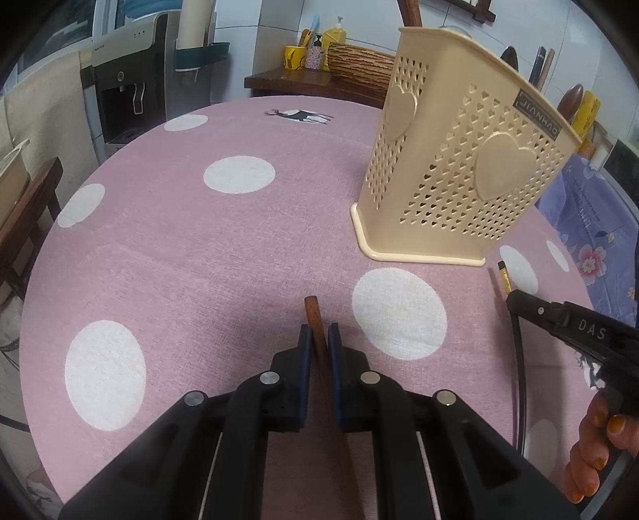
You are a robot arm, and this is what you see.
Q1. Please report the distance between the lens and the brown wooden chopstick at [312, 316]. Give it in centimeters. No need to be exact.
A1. 13 cm

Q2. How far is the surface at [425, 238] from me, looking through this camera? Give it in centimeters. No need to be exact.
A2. 16 cm

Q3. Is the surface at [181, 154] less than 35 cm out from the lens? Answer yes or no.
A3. yes

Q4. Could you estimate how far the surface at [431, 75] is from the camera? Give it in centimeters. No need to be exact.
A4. 8 cm

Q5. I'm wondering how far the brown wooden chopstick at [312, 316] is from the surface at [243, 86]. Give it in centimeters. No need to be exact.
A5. 77 cm

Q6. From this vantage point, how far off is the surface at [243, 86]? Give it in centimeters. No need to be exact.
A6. 57 cm

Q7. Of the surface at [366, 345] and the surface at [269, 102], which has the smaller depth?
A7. the surface at [366, 345]

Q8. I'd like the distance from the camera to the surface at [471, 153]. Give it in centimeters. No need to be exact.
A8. 10 cm

